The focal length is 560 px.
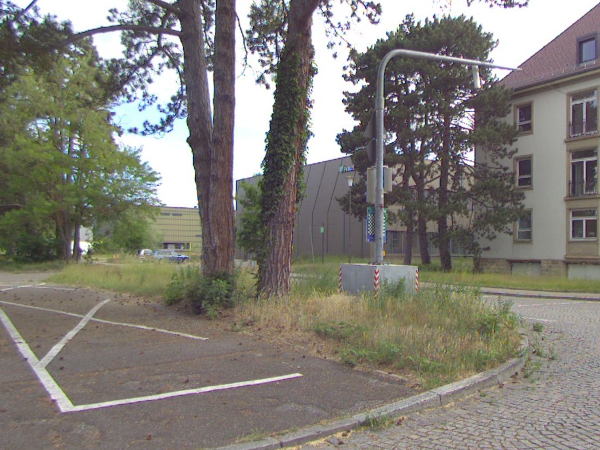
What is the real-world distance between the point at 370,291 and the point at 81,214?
32667mm

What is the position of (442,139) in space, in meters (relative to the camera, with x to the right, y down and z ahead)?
(9.61, -5.52, 37.91)

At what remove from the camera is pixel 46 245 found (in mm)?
40048

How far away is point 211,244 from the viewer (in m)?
12.1

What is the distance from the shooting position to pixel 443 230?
1304 inches

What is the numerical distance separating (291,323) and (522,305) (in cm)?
810

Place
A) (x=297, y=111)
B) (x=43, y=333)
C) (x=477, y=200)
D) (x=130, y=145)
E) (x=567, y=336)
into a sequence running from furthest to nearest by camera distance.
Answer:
(x=477, y=200) → (x=130, y=145) → (x=297, y=111) → (x=567, y=336) → (x=43, y=333)

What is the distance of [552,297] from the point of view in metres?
16.8

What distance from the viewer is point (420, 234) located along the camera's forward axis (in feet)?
135

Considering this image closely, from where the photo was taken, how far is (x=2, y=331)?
8.80 m

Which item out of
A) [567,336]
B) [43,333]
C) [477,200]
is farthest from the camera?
[477,200]

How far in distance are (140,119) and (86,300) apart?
692 cm

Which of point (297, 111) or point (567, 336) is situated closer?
point (567, 336)

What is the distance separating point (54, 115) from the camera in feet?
129

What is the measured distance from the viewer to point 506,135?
3492 cm

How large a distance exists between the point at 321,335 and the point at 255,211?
14.7 ft

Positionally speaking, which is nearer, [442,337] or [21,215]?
[442,337]

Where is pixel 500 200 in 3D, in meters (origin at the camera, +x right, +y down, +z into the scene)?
(13.03, -1.50, 36.34)

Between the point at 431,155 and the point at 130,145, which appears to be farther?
the point at 130,145

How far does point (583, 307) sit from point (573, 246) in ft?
73.6

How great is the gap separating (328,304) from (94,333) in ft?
14.7

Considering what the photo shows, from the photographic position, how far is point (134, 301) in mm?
12512

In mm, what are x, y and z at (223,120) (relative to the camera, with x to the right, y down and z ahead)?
(-1568, -2082, 11763)
